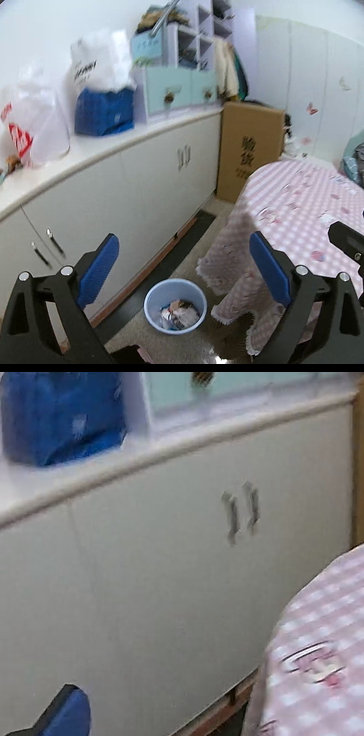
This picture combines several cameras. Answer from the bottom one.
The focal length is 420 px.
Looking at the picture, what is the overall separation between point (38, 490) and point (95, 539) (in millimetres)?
134

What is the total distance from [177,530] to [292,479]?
0.378m

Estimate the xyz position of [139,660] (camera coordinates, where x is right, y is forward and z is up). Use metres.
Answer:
(-0.095, 0.876, -0.226)

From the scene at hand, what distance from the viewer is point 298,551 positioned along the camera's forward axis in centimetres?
114.6

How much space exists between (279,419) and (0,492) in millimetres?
643

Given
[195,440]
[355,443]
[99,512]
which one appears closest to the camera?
[99,512]

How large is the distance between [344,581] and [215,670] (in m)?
0.705

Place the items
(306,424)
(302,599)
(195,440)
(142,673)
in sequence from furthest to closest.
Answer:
(306,424), (142,673), (195,440), (302,599)

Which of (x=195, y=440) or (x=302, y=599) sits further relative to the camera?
(x=195, y=440)

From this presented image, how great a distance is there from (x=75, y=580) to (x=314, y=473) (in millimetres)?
712

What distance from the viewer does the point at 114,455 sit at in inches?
31.19

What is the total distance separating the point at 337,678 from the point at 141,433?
2.383 ft

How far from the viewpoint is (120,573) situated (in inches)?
31.05

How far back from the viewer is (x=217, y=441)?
84.8cm

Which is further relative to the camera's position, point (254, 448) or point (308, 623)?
point (254, 448)

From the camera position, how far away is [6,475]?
838 mm

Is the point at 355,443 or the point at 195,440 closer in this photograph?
the point at 195,440

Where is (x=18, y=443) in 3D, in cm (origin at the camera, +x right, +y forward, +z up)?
(-37.3, 86.8, 24.5)

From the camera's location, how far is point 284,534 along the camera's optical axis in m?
1.079

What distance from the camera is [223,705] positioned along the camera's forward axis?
1.126 m

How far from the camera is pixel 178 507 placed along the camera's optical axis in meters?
0.834

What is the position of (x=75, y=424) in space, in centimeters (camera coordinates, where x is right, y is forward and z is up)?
(-22.1, 80.2, 26.2)

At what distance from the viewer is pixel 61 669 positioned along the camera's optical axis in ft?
2.470
